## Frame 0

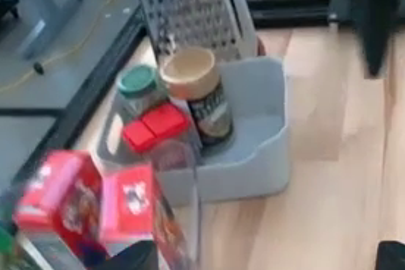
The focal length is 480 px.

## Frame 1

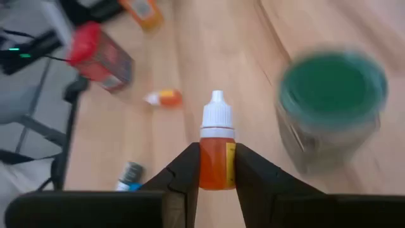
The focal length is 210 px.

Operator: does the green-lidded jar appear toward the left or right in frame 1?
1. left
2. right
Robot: 2
